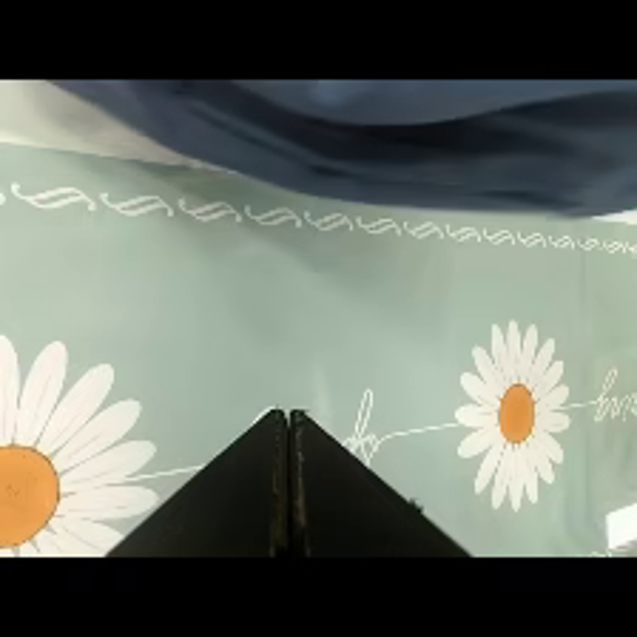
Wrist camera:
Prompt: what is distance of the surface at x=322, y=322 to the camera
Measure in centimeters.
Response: 34.5

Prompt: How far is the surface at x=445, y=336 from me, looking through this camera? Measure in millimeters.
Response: 401

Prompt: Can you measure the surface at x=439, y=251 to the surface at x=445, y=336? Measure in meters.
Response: 0.050

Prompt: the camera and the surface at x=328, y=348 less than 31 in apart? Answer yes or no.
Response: Yes.

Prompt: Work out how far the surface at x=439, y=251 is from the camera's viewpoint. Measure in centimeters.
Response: 39.8

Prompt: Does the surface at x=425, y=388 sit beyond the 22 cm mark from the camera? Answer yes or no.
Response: Yes.

